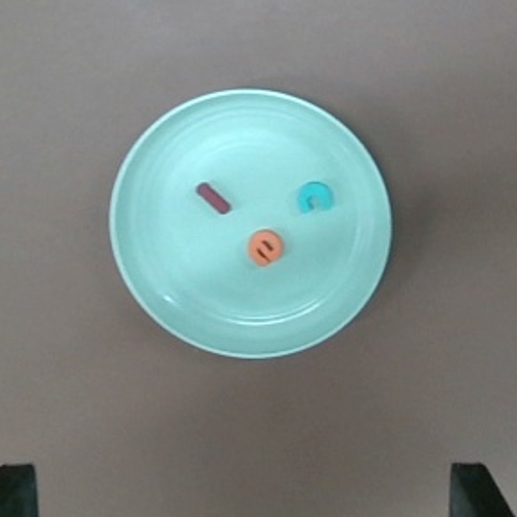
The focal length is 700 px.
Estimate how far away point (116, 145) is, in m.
0.502
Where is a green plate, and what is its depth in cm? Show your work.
Pixel: (262, 145)
Edges: (110, 224), (390, 224)
Apparent size = 390 − 110 = 280 px
Real size ≈ 19.7 cm
Depth = focal length × real size / apparent size = 700 × 19.7 / 280 = 49.2 cm
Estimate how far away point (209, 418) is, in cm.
55.5
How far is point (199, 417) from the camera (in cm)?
55.5
